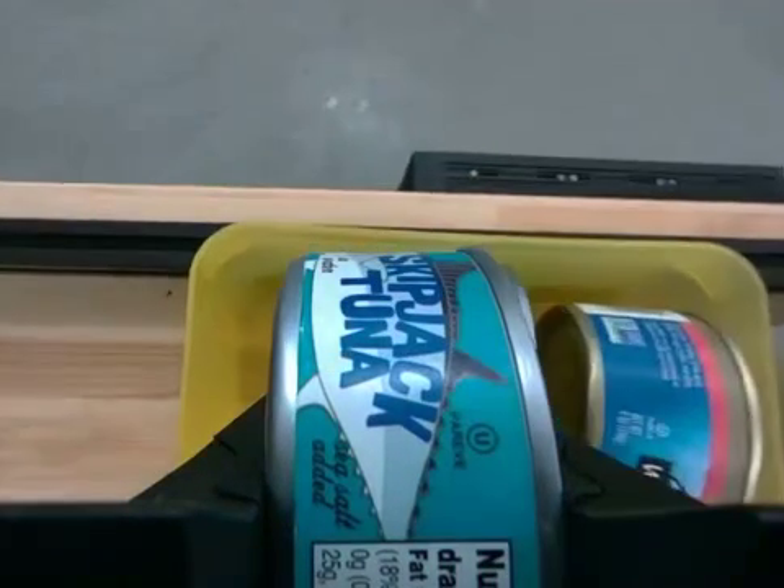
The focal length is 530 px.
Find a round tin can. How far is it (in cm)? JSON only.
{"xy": [414, 474], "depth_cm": 5.9}
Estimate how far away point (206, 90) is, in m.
0.937
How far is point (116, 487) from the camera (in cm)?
21.5
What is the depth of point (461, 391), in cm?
6.5
